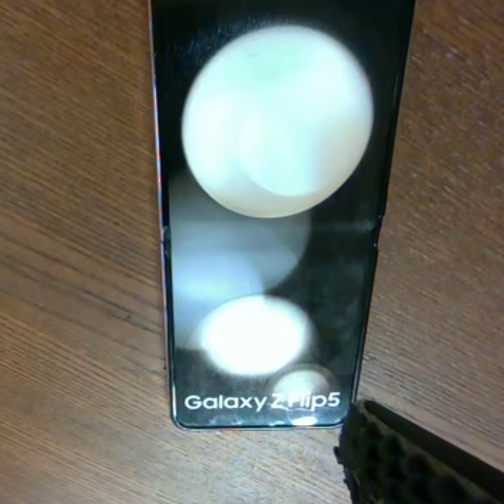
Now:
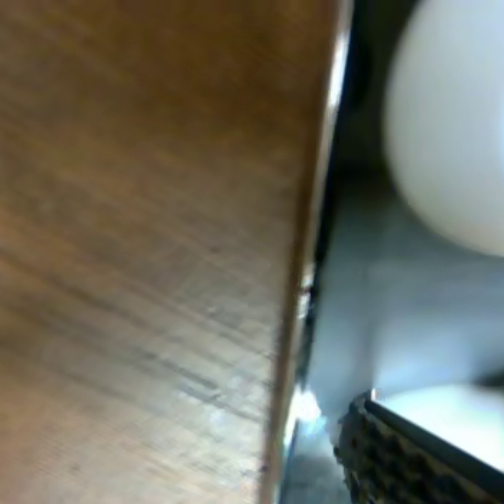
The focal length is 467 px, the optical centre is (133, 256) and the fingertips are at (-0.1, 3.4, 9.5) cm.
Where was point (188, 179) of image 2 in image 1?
[95, 185]
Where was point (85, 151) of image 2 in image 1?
[40, 171]
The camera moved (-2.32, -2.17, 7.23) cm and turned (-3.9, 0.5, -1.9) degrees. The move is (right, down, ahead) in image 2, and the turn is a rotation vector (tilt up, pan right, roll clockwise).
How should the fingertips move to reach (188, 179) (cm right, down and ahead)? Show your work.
Match in image 1: (95, 185)
Lens distortion: small
Corrected for the turn = (95, 185) rotated by (3.9, -0.5, 1.9) degrees = (93, 151)
Disparity in x = 93 - 188 = -95 px
Pixels from centre = 93 - 133 = -40 px
Depth = (focal length × move right - pixels from centre × move ahead) / disparity = (467 × (-2.32) - (-40) × 7.23) / (-95) = (-1083.44 - (-289.2)) / (-95) = -794.24 / (-95) = 8.4 cm
Right of the camera = (x - centre x) × depth / focal length = (188 - 133) × 8.4 / 467 = 1.0 cm
Down from the camera = (y - centre y) × depth / focal length = (179 - 256) × 8.4 / 467 = -1.4 cm
From the fingertips = (right, down, depth) - fingertips = (1.0, -1.4, 8.4) - (-0.1, 3.4, 9.5) = (1.1, -4.8, -1.1) cm
Between the fingers? no
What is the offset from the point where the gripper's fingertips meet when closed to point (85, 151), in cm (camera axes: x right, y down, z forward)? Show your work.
Match in image 1: (40, 171)
Lens distortion: small
Corrected for the turn = (40, 171) rotated by (3.9, -0.5, 1.9) degrees = (38, 134)
Disparity in x = 38 - 85 = -47 px
Pixels from centre = 38 - 133 = -95 px
Depth = (focal length × move right - pixels from centre × move ahead) / disparity = (467 × (-2.32) - (-95) × 7.23) / (-47) = (-1083.44 - (-686.85)) / (-47) = -396.59 / (-47) = 8.4 cm
Right of the camera = (x - centre x) × depth / focal length = (85 - 133) × 8.4 / 467 = -0.9 cm
Down from the camera = (y - centre y) × depth / focal length = (151 - 256) × 8.4 / 467 = -1.9 cm
From the fingertips = (right, down, depth) - fingertips = (-0.9, -1.9, 8.4) - (-0.1, 3.4, 9.5) = (-0.8, -5.3, -1.1) cm
Between the fingers? no
